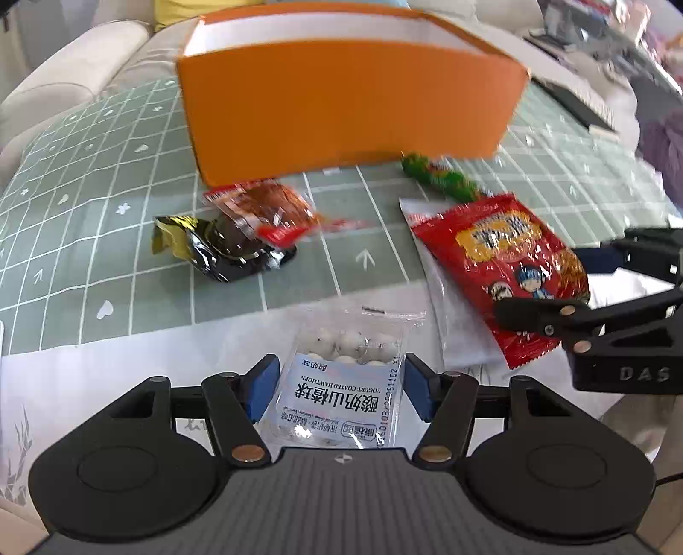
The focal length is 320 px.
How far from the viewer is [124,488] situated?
0.135 feet

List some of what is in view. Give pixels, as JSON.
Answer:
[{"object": "clear yogurt-ball pouch", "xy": [346, 384]}]

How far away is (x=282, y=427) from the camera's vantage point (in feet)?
0.415

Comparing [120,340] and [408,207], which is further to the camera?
[408,207]

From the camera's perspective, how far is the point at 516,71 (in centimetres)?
19.9

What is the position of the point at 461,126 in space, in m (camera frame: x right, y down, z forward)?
(0.106, -0.143, 0.246)

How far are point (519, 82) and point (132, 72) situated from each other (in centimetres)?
63.4

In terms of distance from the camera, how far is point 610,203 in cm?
29.8

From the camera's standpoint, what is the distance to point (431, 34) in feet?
1.007

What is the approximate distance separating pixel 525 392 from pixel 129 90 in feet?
1.944

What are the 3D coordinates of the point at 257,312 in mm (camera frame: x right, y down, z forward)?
(-52, 17, 187)

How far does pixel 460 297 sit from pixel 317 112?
159 millimetres

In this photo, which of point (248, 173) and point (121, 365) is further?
point (248, 173)

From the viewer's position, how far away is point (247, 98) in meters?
0.176

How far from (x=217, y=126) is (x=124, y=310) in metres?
0.140

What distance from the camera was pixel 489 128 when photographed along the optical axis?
0.836 ft

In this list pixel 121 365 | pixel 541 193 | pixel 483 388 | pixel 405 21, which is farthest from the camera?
pixel 405 21

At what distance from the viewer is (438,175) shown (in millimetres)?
239
